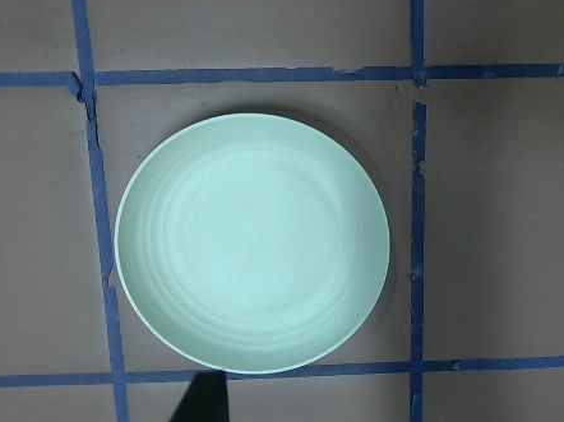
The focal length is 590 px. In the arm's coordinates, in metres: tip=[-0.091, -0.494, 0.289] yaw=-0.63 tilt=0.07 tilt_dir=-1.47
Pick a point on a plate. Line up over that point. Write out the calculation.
Plate: at (250, 235)
Going straight down, the gripper lands at: (358, 188)
Offset right in the image ≈ -0.083 m
Offset up in the image ≈ -0.038 m
Image right, in the arm's axes = (cos(yaw), sin(yaw)) = (cos(-0.63), sin(-0.63)) = (0.808, -0.589)
Image up, in the arm's axes = (-sin(yaw), cos(yaw)) = (0.589, 0.808)
Move = offset right * image right + offset up * image up = -0.083 * (0.808, -0.589) + (-0.038) * (0.589, 0.808) = (-0.089, 0.018) m
New position = tip + move = (-0.091, -0.494) + (-0.089, 0.018) = (-0.180, -0.476) m
Distance to move = sqrt((-0.089)^2 + 0.018^2) = 0.091 m
Lined up before the move (within 0.02 m)? 0.091 >= 0.02, so no
